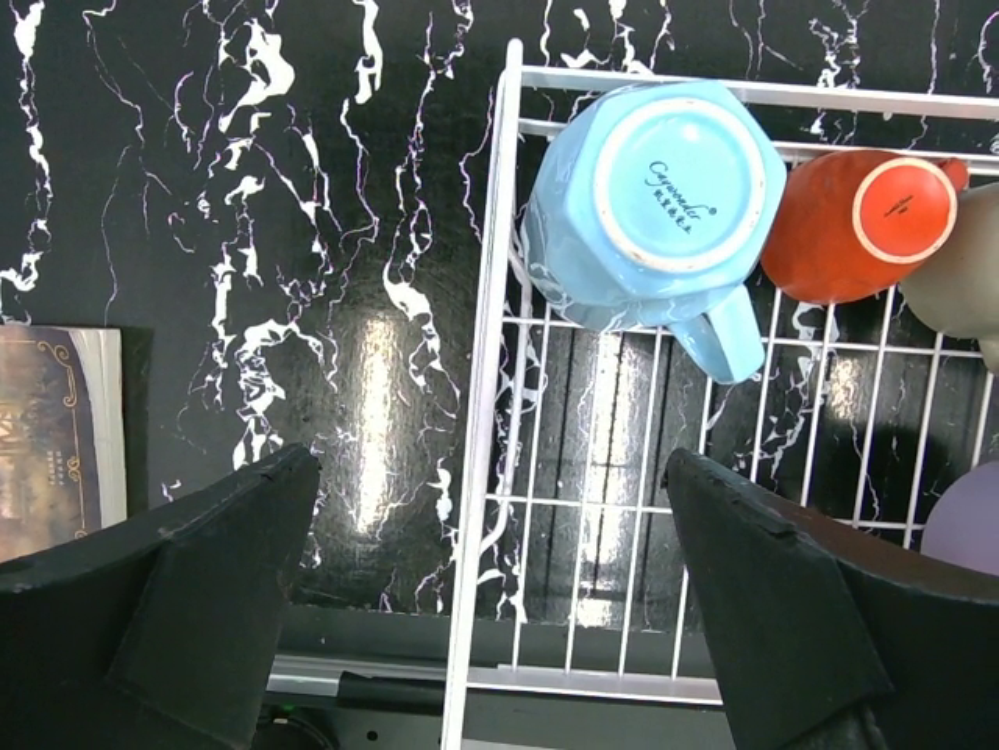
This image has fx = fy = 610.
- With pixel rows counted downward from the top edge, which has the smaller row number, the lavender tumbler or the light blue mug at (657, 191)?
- the light blue mug
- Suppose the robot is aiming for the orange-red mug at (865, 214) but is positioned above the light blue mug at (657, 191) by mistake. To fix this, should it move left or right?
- right
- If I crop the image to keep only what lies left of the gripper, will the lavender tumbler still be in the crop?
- no
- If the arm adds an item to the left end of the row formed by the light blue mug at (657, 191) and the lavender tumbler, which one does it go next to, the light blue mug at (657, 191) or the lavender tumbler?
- the light blue mug
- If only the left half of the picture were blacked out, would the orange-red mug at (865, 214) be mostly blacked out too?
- no
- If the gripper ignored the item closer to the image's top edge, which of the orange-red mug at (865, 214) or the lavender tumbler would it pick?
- the lavender tumbler
